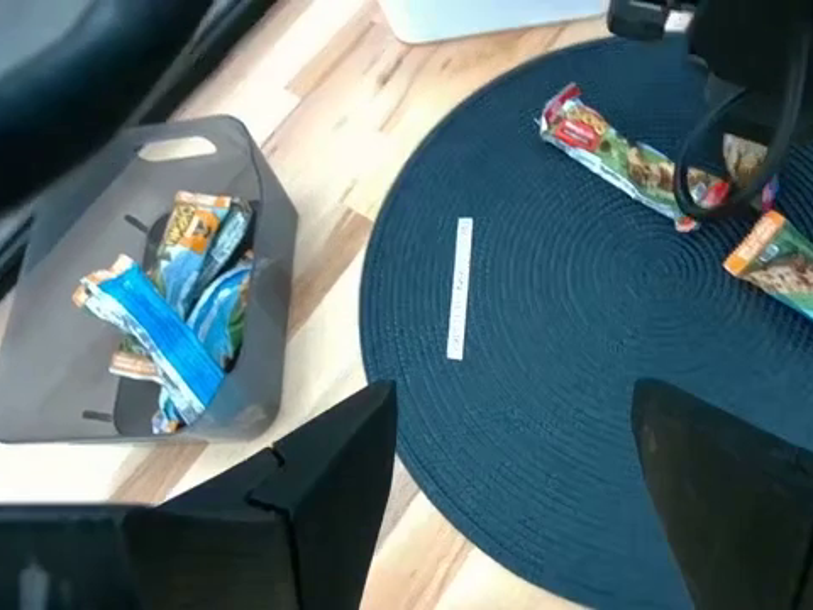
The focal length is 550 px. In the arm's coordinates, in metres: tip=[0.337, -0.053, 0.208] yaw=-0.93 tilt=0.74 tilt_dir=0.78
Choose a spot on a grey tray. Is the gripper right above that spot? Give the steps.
Grey tray: at (24, 322)
Going straight down, the gripper lands at: (534, 487)
Gap right in the image: about -0.290 m
Gap up in the image: about 0.089 m
Image right, in the arm's axes = (cos(yaw), sin(yaw)) = (cos(-0.93), sin(-0.93)) = (0.598, -0.802)
Image up, in the arm's axes = (-sin(yaw), cos(yaw)) = (0.802, 0.598)
Move = gap right * image right + gap up * image up = -0.290 * (0.598, -0.802) + 0.089 * (0.802, 0.598) = (-0.102, 0.286) m
Target = tip + move = (0.337, -0.053) + (-0.102, 0.286) = (0.235, 0.233) m
Length of the move = sqrt((-0.102)^2 + 0.286^2) = 0.304 m
Lined up (within 0.02 m)? 0.304 >= 0.02, so no
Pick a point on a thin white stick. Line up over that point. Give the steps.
Thin white stick: at (459, 290)
Going straight down, the gripper lands at: (534, 487)
Gap right in the image: about -0.043 m
Gap up in the image: about 0.123 m
Image right, in the arm's axes = (cos(yaw), sin(yaw)) = (cos(-0.93), sin(-0.93)) = (0.598, -0.802)
Image up, in the arm's axes = (-sin(yaw), cos(yaw)) = (0.802, 0.598)
Move = gap right * image right + gap up * image up = -0.043 * (0.598, -0.802) + 0.123 * (0.802, 0.598) = (0.073, 0.108) m
Target = tip + move = (0.337, -0.053) + (0.073, 0.108) = (0.410, 0.055) m
Length of the move = sqrt(0.073^2 + 0.108^2) = 0.130 m
Lined up before moving (within 0.02 m)? 0.130 >= 0.02, so no
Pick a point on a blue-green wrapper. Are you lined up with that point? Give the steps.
Blue-green wrapper: at (625, 156)
Going straight down, the gripper lands at: (534, 487)
Gap right in the image: about 0.068 m
Gap up in the image: about 0.200 m
Image right, in the arm's axes = (cos(yaw), sin(yaw)) = (cos(-0.93), sin(-0.93)) = (0.598, -0.802)
Image up, in the arm's axes = (-sin(yaw), cos(yaw)) = (0.802, 0.598)
Move = gap right * image right + gap up * image up = 0.068 * (0.598, -0.802) + 0.200 * (0.802, 0.598) = (0.201, 0.065) m
Target = tip + move = (0.337, -0.053) + (0.201, 0.065) = (0.538, 0.012) m
Length of the move = sqrt(0.201^2 + 0.065^2) = 0.211 m
Lined up (within 0.02 m)? 0.211 >= 0.02, so no
